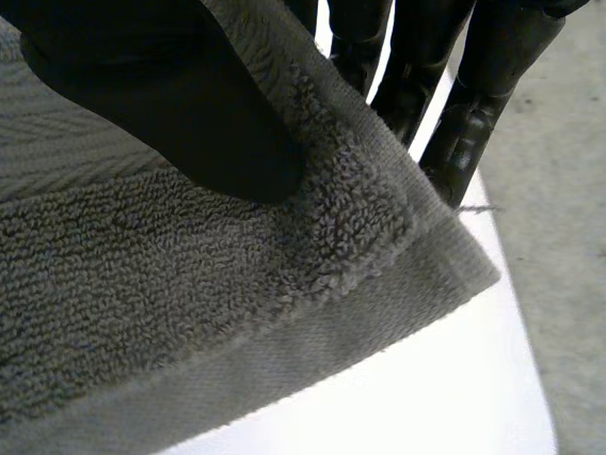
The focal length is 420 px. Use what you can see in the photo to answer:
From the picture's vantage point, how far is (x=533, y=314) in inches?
21.24

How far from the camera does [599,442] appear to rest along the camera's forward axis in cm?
51.5

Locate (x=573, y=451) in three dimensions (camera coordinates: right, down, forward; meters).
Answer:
(0.343, 0.284, 0.532)

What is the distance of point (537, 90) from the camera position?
19.88 inches

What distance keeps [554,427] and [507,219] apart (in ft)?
0.91

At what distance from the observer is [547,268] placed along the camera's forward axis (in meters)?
0.52

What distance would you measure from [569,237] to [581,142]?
112mm

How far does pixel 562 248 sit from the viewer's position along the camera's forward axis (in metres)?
0.51

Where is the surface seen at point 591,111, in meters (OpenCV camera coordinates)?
(0.326, -0.131, 0.476)

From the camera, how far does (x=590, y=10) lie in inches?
18.27

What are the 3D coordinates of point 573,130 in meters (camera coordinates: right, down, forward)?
(0.314, -0.112, 0.488)

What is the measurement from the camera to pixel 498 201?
1.794 feet

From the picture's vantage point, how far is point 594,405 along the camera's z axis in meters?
0.51

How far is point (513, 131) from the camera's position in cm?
52.6
